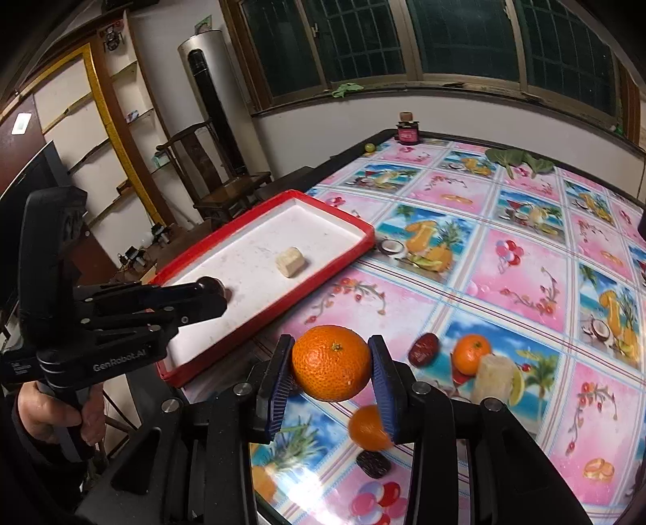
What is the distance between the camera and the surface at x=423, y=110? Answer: 1.063 m
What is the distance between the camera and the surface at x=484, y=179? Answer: 0.379 m
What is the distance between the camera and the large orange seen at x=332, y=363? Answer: 0.098 m
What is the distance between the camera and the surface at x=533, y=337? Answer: 0.173 m
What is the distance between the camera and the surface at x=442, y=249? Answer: 0.282 m
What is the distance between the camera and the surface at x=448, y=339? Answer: 0.203 m
